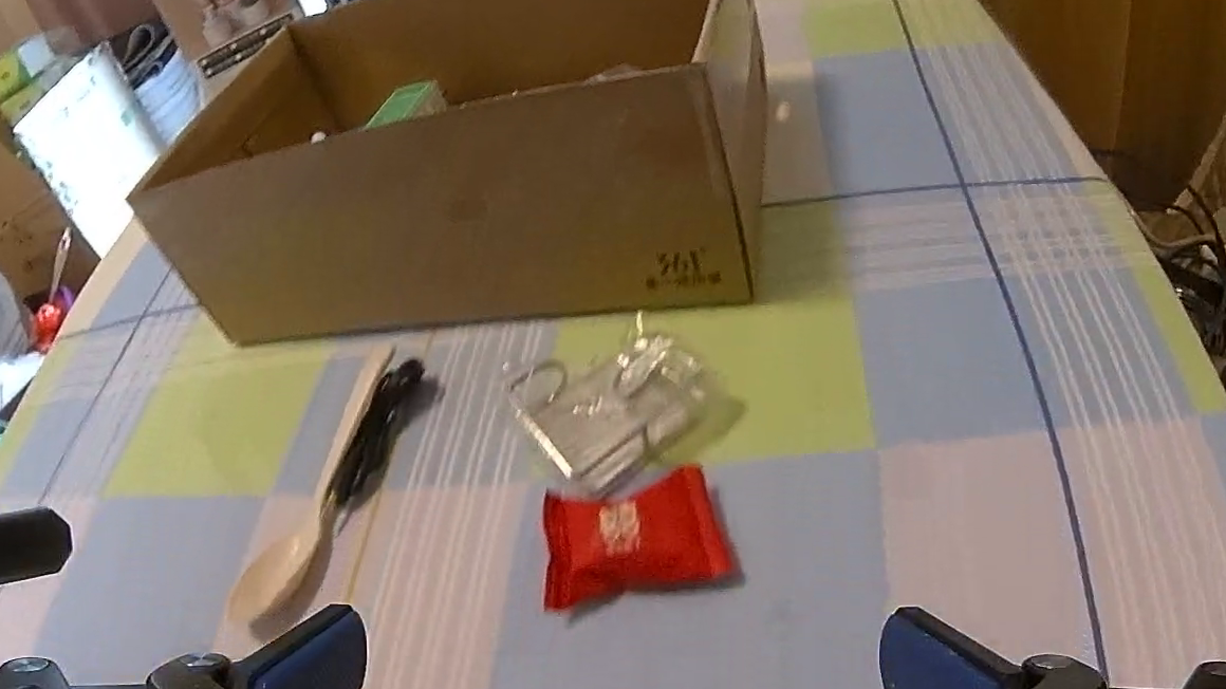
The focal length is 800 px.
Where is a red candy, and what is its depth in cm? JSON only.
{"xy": [657, 539], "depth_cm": 28.4}
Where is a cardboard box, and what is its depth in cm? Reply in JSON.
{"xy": [587, 171], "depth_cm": 32.7}
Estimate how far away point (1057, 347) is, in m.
0.316
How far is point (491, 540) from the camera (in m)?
0.326
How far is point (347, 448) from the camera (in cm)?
35.8
